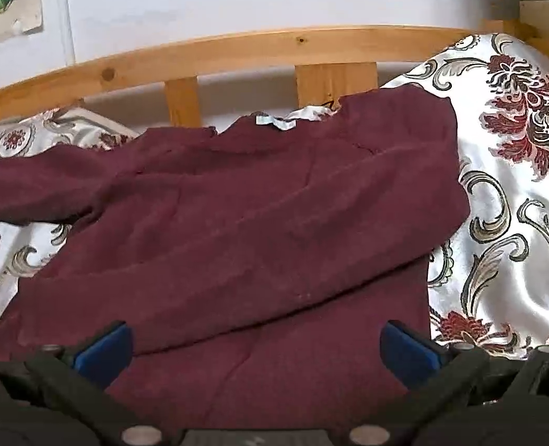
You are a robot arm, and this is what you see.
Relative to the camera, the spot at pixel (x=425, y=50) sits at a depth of 50.2 centimeters.
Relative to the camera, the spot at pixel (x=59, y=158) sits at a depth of 44.7 centimeters.
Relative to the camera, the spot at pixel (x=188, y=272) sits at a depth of 29.3 centimeters.
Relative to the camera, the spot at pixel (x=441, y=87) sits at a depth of 40.6 centimeters.
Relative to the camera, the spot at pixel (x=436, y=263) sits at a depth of 29.3 centimeters.
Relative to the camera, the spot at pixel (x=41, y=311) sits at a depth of 26.2 centimeters.
